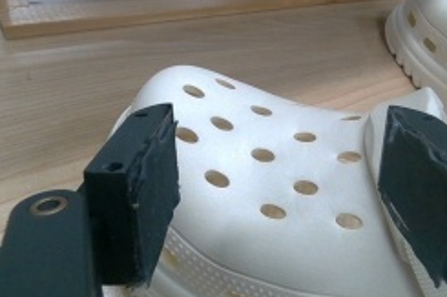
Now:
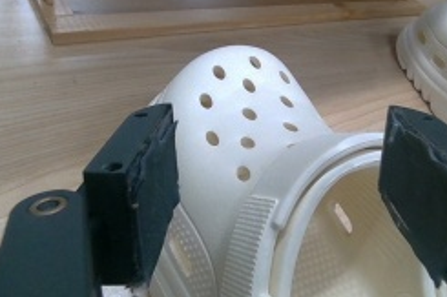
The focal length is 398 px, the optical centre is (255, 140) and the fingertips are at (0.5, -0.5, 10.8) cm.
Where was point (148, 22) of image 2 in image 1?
[113, 12]
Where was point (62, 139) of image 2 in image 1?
[12, 143]
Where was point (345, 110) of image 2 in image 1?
[330, 99]
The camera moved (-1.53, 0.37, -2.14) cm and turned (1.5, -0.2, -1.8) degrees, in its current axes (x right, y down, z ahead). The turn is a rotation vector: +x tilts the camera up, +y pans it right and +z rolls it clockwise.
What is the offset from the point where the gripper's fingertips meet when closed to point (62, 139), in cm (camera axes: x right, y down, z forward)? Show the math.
In image 1: (12, 143)
Lens distortion: small
Corrected for the turn = (12, 143) rotated by (-1.5, 0.2, 1.8) degrees = (14, 146)
Parallax in x = 14 - 62 = -48 px
Pixels from centre = 14 - 255 = -241 px
Depth = (focal length * move right - pixels from centre * move ahead) / parallax = (398 * (-1.53) - (-241) * (-2.14)) / (-48) = (-608.94 - 515.74) / (-48) = -1124.68 / (-48) = 23.4 cm
Right of the camera = (x - centre x) * depth / focal length = (62 - 255) * 23.4 / 398 = -11.3 cm
Down from the camera = (y - centre y) * depth / focal length = (139 - 140) * 23.4 / 398 = -0.1 cm
From the fingertips = (right, down, depth) - fingertips = (-11.3, -0.1, 23.4) - (0.5, -0.5, 10.8) = (-11.8, 0.4, 12.6) cm
If I closed now, would that point be between the fingertips? no
